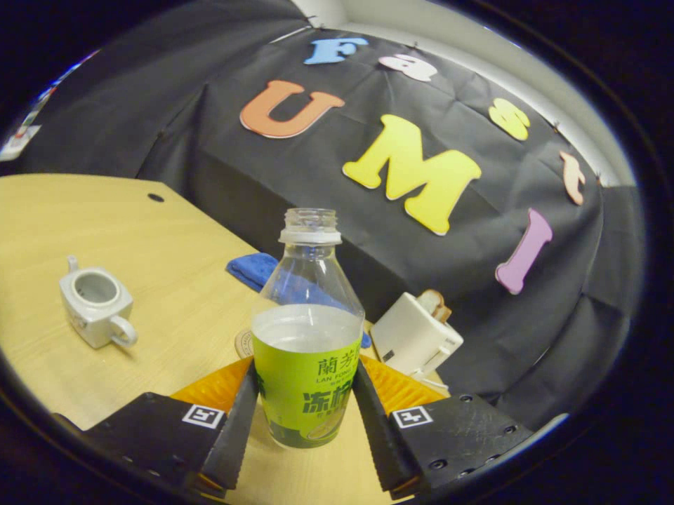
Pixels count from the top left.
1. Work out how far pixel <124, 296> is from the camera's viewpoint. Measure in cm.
12.7 centimetres
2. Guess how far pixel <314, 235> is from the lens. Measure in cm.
10.3 centimetres
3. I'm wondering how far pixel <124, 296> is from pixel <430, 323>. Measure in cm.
48.4 centimetres
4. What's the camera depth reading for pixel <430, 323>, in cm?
40.4 centimetres
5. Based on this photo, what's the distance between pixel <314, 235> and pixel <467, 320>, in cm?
71.7 centimetres
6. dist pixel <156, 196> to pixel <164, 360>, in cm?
67.9 centimetres
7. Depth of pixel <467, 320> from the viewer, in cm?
60.7 centimetres
